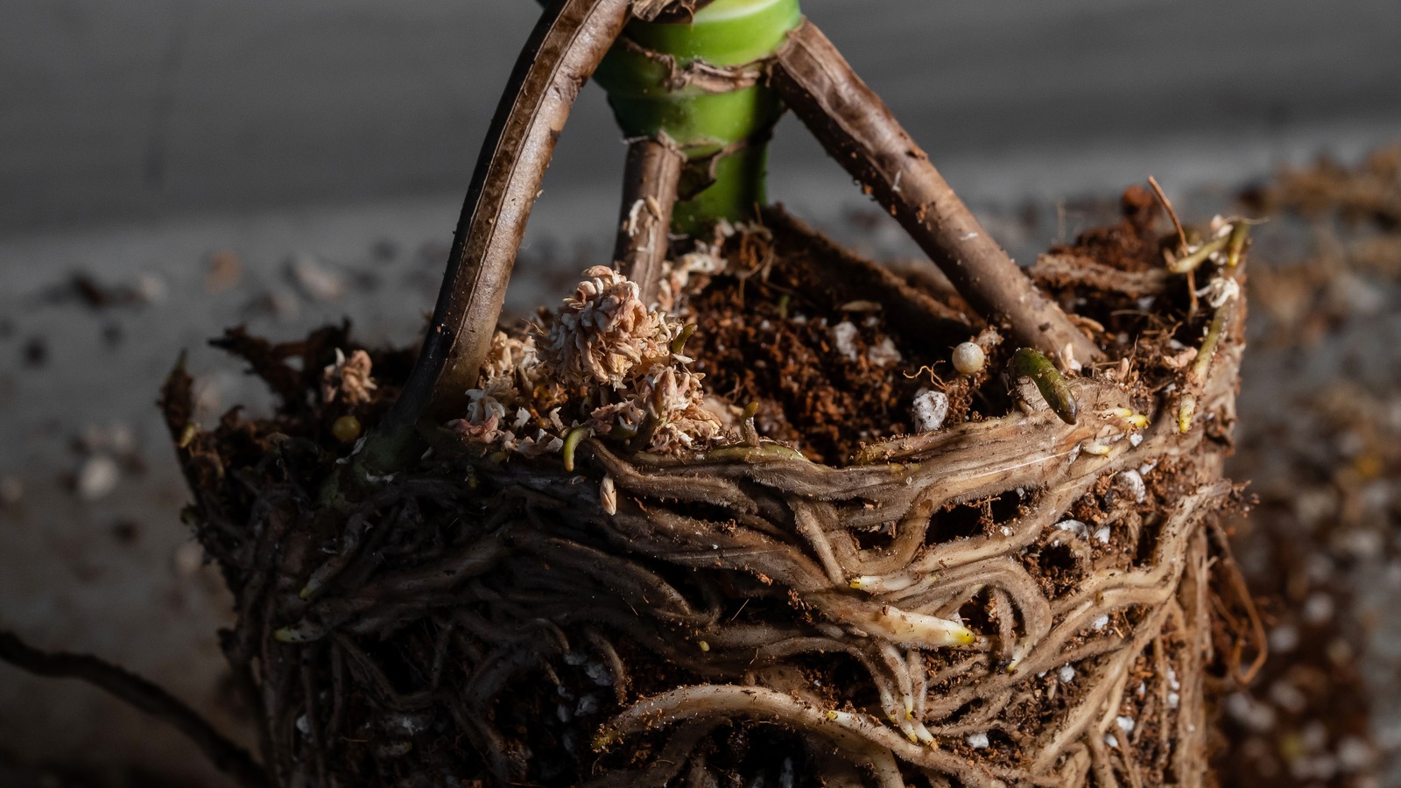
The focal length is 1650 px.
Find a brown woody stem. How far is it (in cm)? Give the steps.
Position in the image: (917, 193)
Opposite edges: (782, 46), (1079, 361)
Size in pixels = √((1079 − 782)² + (361 − 46)²) = 433 px
True size ≈ 5.5 cm
Depth = focal length × true size ÷ size in pixels = 1650 × 5.5 ÷ 433 = 21.0 cm
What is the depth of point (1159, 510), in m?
0.201
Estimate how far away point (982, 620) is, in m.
0.188
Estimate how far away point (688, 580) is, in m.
0.184
